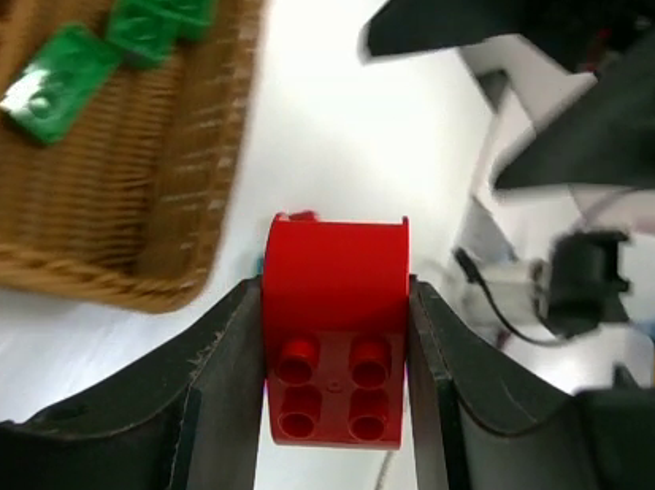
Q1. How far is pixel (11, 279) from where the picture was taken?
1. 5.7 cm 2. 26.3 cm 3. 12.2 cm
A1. 2. 26.3 cm

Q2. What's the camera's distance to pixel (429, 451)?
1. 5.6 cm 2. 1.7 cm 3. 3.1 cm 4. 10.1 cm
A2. 4. 10.1 cm

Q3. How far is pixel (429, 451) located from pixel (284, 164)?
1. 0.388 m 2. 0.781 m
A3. 1. 0.388 m

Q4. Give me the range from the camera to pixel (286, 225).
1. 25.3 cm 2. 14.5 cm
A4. 2. 14.5 cm

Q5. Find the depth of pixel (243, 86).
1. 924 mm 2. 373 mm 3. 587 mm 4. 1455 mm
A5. 2. 373 mm

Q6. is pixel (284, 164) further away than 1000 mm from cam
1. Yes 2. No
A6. 2. No

